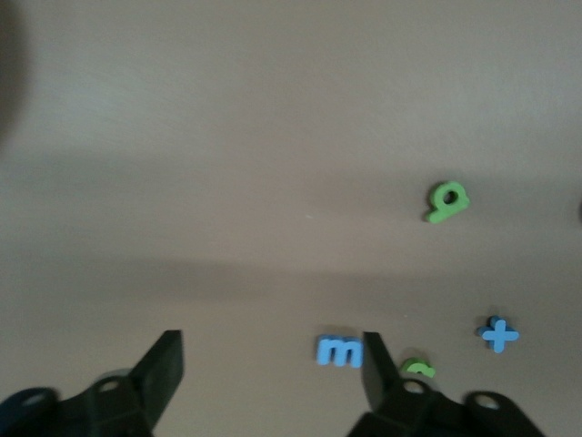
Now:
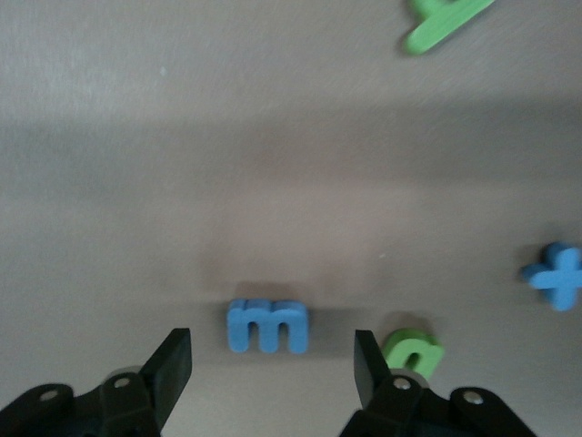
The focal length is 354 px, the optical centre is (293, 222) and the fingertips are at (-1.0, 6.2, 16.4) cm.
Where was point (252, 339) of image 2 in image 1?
[331, 357]
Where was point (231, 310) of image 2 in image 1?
[322, 340]
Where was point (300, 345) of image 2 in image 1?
[357, 363]
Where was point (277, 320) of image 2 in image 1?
[347, 347]
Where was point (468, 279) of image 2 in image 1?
[449, 332]
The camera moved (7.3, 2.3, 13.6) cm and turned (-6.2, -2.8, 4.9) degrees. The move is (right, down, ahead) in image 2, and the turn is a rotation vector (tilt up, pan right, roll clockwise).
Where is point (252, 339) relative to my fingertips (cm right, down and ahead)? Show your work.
In image 1: (331, 357)
Lens distortion: small
Without the rotation = (331, 357) rotated by (6.2, 2.8, -4.9) degrees = (357, 311)
Parallax in x = 357 − 252 = 105 px
Pixels from centre = 357 − 293 = 64 px
Depth = (focal length × move right − pixels from centre × move ahead) ÷ parallax = (354 × 7.3 − 64 × 13.6) ÷ 105 = (2584.2 − 870.4) ÷ 105 = 1713.8 ÷ 105 = 16.3 cm
Right of the camera = (x − centre x) × depth ÷ focal length = (252 − 293) × 16.3 ÷ 354 = -1.9 cm
Down from the camera = (y − centre y) × depth ÷ focal length = (339 − 222) × 16.3 ÷ 354 = 5.4 cm
Offset = (right, down, depth) − fingertips = (-1.9, 5.4, 16.3) − (-1.0, 6.2, 16.4) = (-0.9, -0.8, -0.1) cm
Is that point where the fingertips would close? yes
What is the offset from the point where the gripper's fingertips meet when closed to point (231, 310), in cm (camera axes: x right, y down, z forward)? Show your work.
In image 1: (322, 340)
Lens distortion: small
Without the rotation = (322, 340) rotated by (6.2, 2.8, -4.9) degrees = (347, 296)
Parallax in x = 347 − 231 = 116 px
Pixels from centre = 347 − 293 = 54 px
Depth = (focal length × move right − pixels from centre × move ahead) ÷ parallax = (354 × 7.3 − 54 × 13.6) ÷ 116 = (2584.2 − 734.4) ÷ 116 = 1849.8 ÷ 116 = 15.9 cm
Right of the camera = (x − centre x) × depth ÷ focal length = (231 − 293) × 15.9 ÷ 354 = -2.8 cm
Down from the camera = (y − centre y) × depth ÷ focal length = (310 − 222) × 15.9 ÷ 354 = 4.0 cm
Offset = (right, down, depth) − fingertips = (-2.8, 4.0, 15.9) − (-1.0, 6.2, 16.4) = (-1.8, -2.2, -0.5) cm
Is that point where the fingertips would close? no
